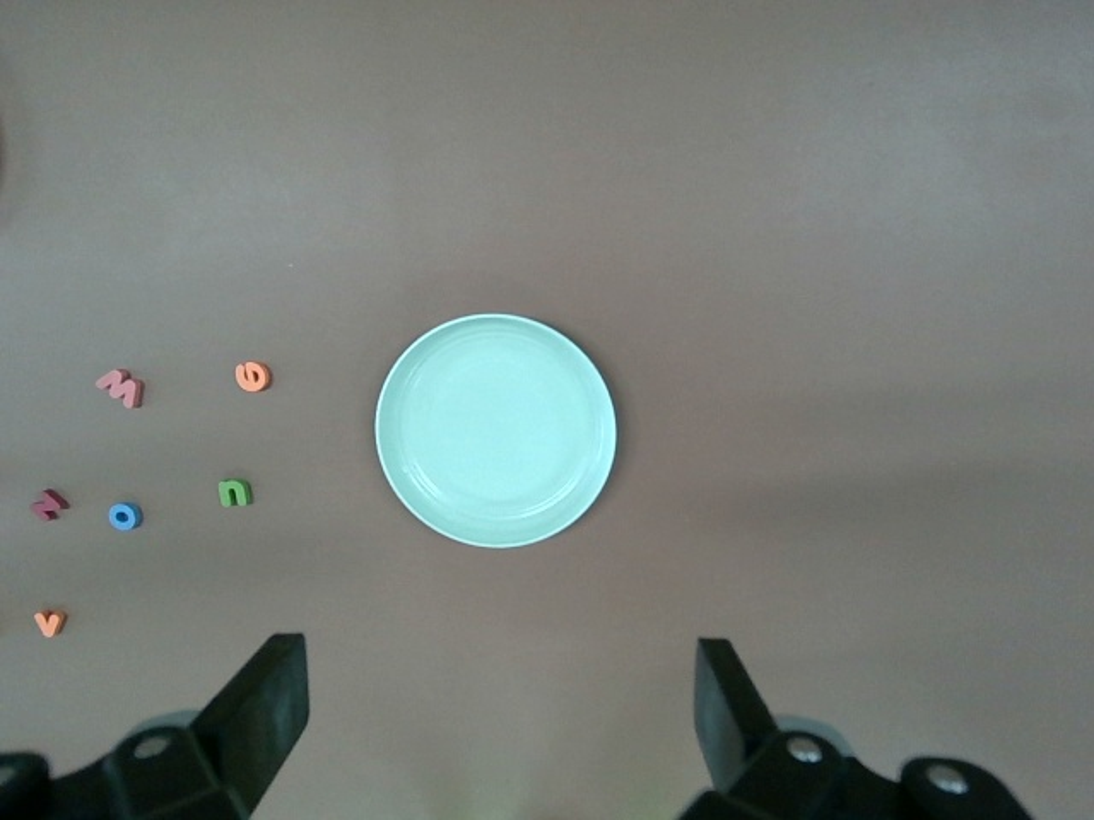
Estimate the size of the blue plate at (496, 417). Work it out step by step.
Actual size ≈ 19.8 cm
Edge pixels: (411, 345), (580, 515)
Apparent size = √((580 − 411)² + (515 − 345)²) = 240 px
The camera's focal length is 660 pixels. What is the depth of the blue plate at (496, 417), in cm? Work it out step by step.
Depth = focal length × actual size ÷ apparent size = 660 × 19.8 ÷ 240 = 54.5 cm
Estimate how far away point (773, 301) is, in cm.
53.4
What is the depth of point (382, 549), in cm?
59.5
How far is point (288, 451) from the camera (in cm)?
58.0
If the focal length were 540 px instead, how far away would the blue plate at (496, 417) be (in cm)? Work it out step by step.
Depth = focal length × actual size ÷ apparent size = 540 × 19.8 ÷ 240 = 44.5 cm
